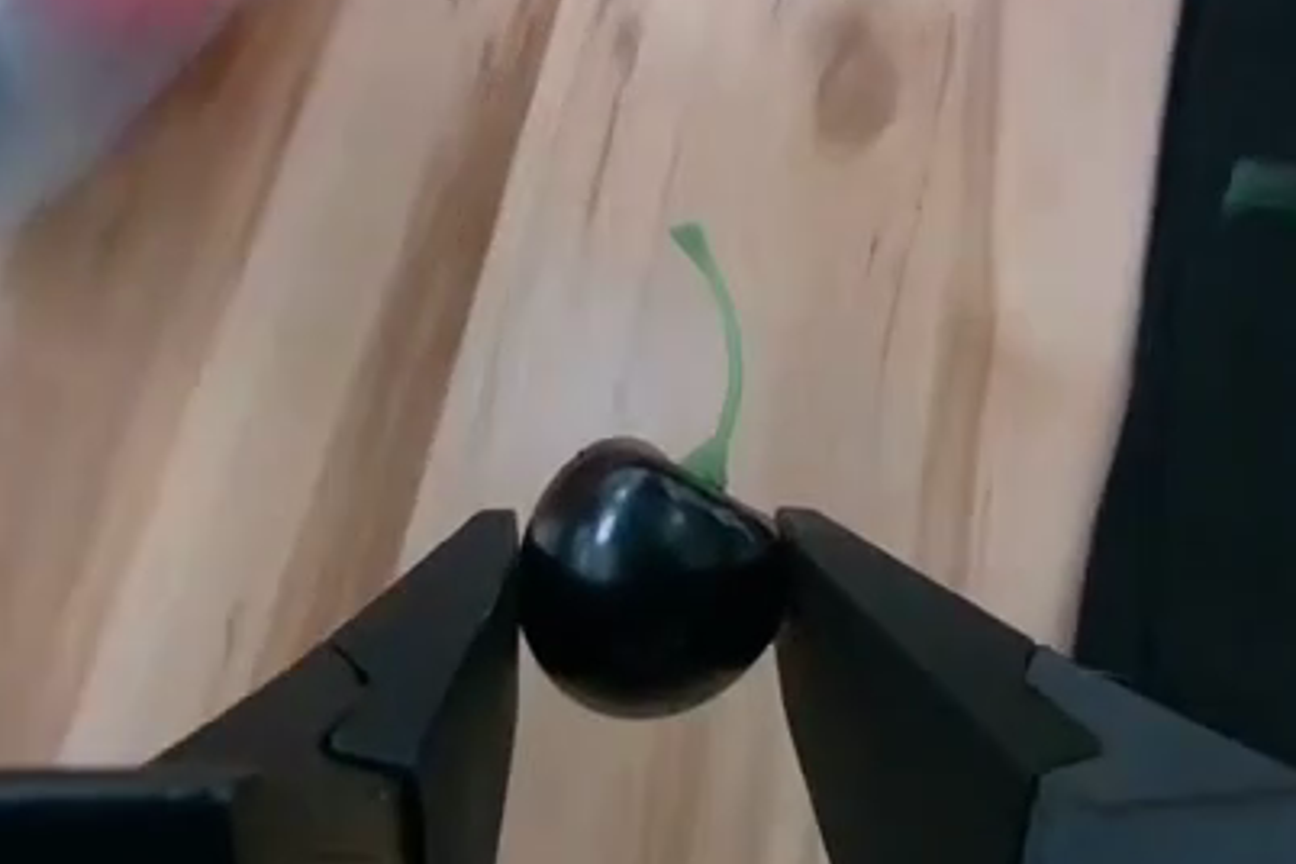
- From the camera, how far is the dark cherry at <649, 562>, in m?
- 0.093 m.
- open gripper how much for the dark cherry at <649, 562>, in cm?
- 2.5 cm.
